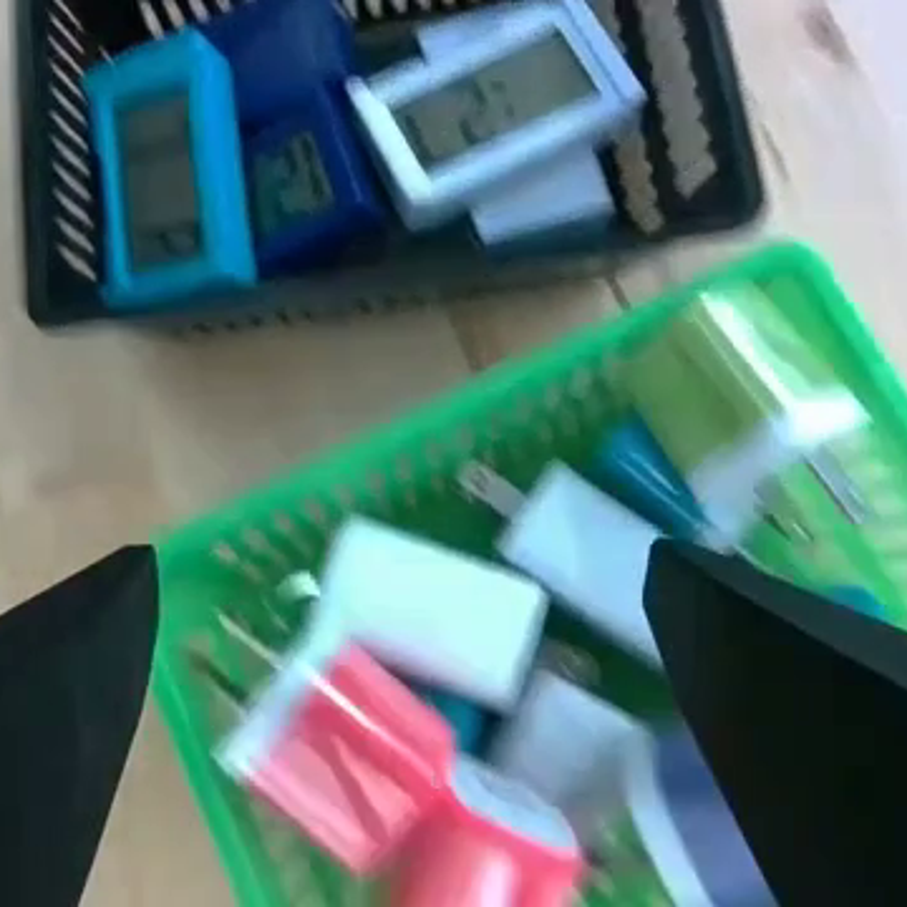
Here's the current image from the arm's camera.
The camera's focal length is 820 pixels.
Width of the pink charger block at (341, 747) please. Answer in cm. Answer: 3.5 cm
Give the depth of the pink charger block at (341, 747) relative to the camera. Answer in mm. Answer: 143 mm
